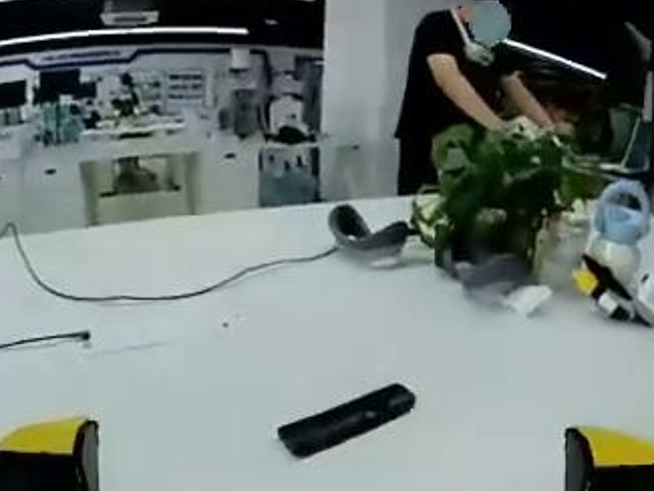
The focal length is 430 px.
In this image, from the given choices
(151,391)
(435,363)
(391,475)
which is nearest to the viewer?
(391,475)

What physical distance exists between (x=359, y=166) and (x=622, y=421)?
2.86 metres

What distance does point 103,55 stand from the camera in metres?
4.09

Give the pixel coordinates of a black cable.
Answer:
(95, 294)

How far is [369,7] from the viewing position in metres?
2.69

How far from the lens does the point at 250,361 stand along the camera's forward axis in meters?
0.51

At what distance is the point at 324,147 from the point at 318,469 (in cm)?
281.5

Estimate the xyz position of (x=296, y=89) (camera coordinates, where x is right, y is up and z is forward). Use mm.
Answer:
(-356, 1802, 4697)

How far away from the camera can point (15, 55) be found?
3623 mm

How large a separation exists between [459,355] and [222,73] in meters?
4.78

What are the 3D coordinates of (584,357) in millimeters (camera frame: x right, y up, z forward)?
(357, -162, 502)

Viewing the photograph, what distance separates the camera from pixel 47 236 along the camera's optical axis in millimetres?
899

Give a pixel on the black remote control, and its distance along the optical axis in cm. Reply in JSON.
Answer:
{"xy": [349, 417], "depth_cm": 40.6}

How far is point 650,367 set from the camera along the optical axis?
0.46m

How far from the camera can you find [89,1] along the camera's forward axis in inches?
149.80

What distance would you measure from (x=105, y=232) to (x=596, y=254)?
3.574ft

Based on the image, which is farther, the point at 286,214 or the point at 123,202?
the point at 123,202

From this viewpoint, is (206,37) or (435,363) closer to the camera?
(435,363)

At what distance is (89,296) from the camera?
0.63 m
